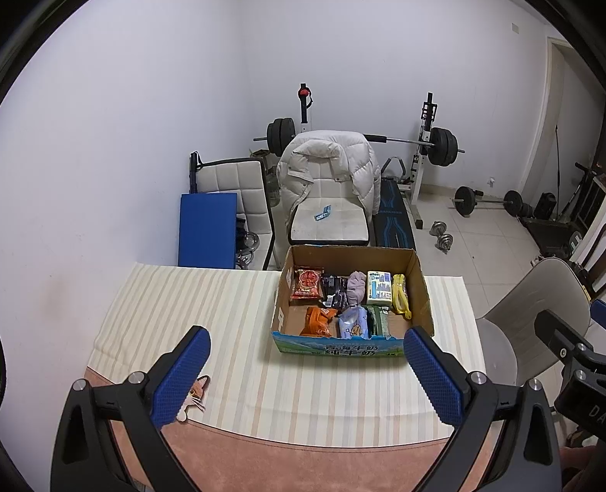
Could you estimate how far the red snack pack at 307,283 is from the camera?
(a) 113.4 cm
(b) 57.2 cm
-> b
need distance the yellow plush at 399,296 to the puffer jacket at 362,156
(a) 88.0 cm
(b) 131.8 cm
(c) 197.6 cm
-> a
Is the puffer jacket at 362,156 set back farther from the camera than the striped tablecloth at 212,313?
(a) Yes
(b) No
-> a
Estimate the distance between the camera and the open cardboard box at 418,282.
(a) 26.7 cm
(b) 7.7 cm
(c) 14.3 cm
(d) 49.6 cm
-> d
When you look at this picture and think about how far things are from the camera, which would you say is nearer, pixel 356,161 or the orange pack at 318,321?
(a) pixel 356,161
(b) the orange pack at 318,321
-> b
